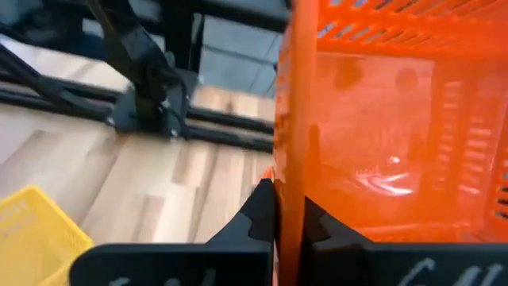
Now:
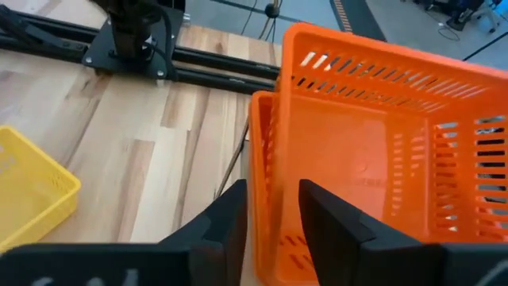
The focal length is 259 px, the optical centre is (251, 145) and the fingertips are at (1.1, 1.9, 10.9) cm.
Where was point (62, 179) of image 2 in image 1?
[76, 238]
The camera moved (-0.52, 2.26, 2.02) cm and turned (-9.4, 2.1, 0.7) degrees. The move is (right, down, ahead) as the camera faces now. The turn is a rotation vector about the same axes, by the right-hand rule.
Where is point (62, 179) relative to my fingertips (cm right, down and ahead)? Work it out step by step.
Same point in image 1: (76, 238)
Lens distortion: small, but the point shifts too little to triangulate reliably
Estimated depth ≈ 27.0 cm
Right of the camera ≈ -20.0 cm
Down from the camera ≈ 3.6 cm
From the fingertips = (right, down, depth) − fingertips = (-20.0, 3.6, 27.0) − (1.1, 1.9, 10.9) = (-21.1, 1.7, 16.1) cm
Between the fingers? no
